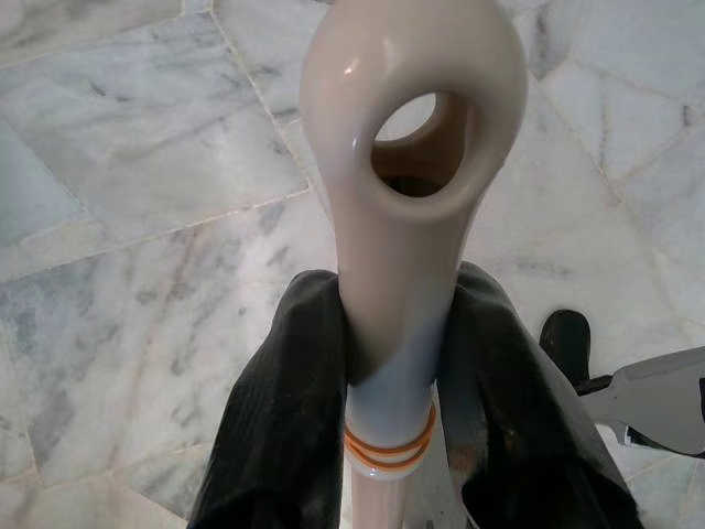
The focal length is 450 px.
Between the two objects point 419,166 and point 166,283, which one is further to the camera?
point 166,283

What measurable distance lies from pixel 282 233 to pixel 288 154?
0.120 metres

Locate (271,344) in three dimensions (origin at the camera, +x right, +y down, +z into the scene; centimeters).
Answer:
(-1.3, 1.2, 6.7)

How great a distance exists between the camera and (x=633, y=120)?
0.692 metres

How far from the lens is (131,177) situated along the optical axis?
697 mm

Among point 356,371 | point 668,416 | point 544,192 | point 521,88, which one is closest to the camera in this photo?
point 521,88

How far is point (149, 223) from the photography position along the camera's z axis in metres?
0.692

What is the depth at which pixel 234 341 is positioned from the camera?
672 millimetres

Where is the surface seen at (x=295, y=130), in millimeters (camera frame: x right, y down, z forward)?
(-92, -204, 686)

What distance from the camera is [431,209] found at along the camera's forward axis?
0.062 m

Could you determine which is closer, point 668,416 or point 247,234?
point 668,416

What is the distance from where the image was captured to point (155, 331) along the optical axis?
0.681m

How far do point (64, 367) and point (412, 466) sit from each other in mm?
741

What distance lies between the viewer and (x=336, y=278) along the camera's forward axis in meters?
0.084

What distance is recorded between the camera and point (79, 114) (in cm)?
70.5

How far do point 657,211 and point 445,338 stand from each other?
0.752 meters

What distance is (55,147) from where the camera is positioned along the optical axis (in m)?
0.703

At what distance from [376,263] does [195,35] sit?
2.543 ft

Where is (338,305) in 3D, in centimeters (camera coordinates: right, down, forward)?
(-0.3, 0.7, 7.7)

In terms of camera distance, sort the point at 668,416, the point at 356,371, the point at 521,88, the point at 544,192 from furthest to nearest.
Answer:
the point at 544,192 → the point at 668,416 → the point at 356,371 → the point at 521,88

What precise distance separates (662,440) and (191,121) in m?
0.722

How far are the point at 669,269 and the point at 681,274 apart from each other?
2.0 centimetres

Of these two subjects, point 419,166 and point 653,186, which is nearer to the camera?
point 419,166
